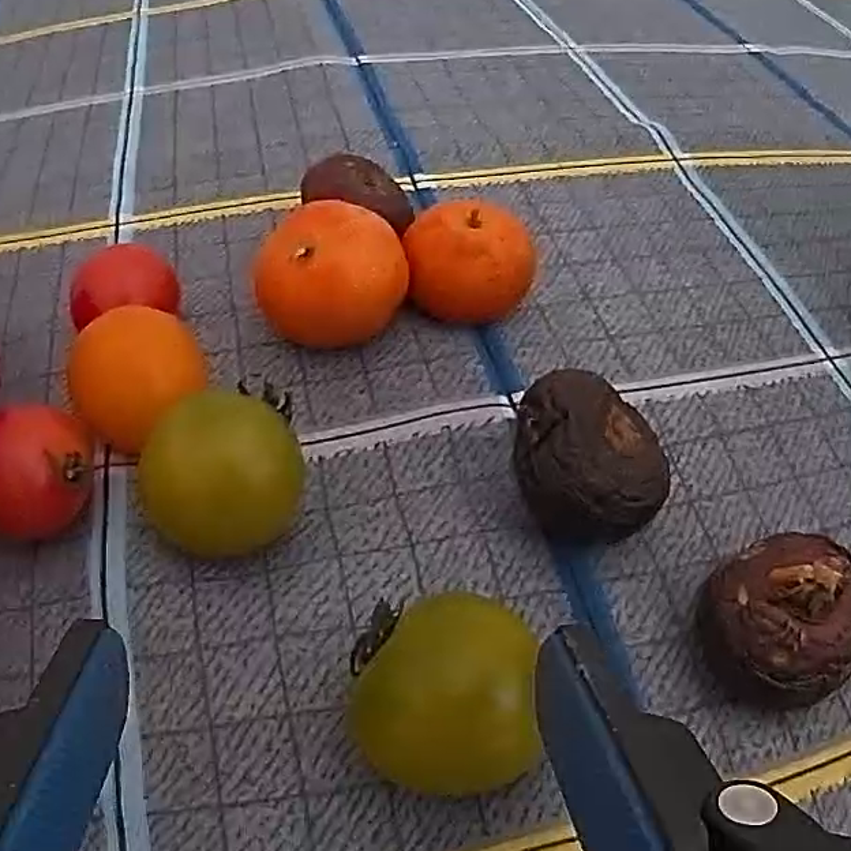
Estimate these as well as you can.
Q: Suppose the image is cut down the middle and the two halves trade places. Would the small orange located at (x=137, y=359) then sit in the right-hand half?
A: yes
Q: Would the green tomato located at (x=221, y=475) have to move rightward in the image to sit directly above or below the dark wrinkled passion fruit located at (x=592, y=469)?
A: yes
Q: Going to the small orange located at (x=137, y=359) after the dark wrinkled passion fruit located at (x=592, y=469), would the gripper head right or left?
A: left
